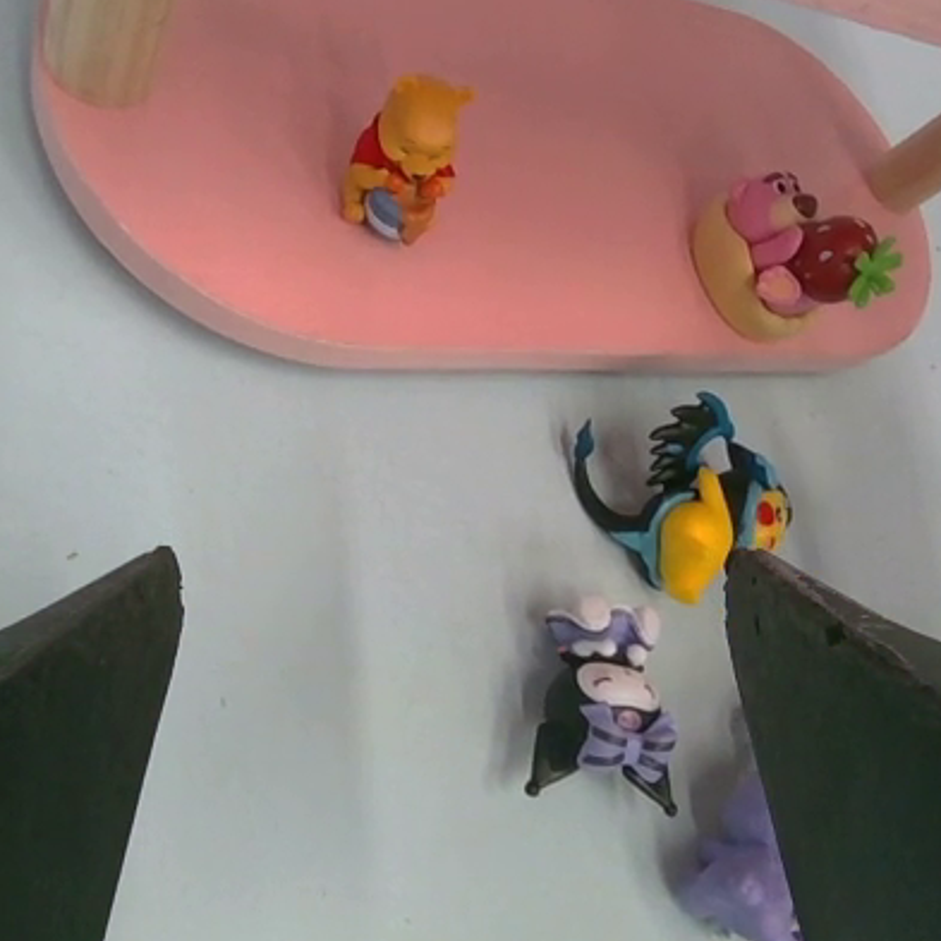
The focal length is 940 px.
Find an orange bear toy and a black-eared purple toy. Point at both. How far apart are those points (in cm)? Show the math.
Orange bear toy: pixel (403, 156), depth ≈ 26.6 cm
Black-eared purple toy: pixel (606, 707), depth ≈ 27.3 cm
Gap across the image ≈ 16.9 cm
Depth gap = 27.3 − 26.6 = 0.7 cm
Total distance = √(gap across the image² + depth gap²) = √(16.9² + 0.7²) = 16.9 cm
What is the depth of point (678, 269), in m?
0.354
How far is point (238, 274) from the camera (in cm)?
26.5
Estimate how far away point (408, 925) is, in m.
0.255
